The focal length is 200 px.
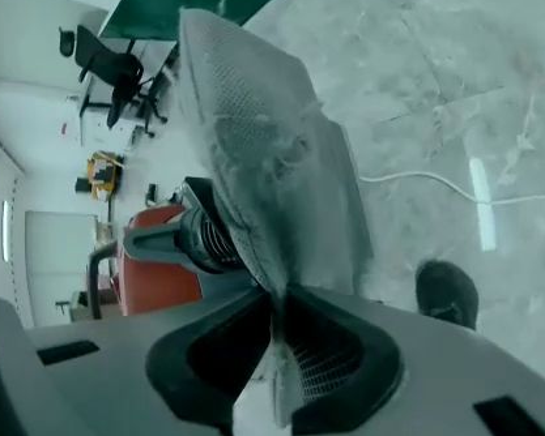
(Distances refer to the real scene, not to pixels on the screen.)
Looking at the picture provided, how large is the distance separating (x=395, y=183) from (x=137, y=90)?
78.72 inches

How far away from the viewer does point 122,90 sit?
1163mm

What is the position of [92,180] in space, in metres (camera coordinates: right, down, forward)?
(-3.408, -0.595, 2.946)

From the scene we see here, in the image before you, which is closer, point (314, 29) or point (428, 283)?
point (428, 283)

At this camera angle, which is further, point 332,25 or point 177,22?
point 177,22

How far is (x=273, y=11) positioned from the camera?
1.942ft

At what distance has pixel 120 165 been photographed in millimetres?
3012

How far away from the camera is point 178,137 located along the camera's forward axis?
3.912 ft

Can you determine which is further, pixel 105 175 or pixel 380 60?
pixel 105 175

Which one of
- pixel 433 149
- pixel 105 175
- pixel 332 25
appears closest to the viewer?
pixel 433 149

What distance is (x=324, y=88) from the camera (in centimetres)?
48.0

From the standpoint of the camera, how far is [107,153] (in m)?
3.033

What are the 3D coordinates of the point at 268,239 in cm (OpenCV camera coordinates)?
(-0.2, 1.1, 10.3)

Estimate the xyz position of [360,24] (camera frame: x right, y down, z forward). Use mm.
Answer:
(253, -546, 378)

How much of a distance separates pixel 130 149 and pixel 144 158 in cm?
100.5

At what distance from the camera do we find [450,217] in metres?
0.313

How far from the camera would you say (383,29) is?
1.114 ft

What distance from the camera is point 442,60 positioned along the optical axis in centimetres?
27.0

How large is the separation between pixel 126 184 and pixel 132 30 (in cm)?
273.2

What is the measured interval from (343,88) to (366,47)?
0.136m

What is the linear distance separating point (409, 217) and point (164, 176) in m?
1.516

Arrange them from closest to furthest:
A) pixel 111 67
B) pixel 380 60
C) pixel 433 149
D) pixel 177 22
pixel 433 149 < pixel 380 60 < pixel 177 22 < pixel 111 67

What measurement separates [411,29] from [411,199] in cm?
43.2
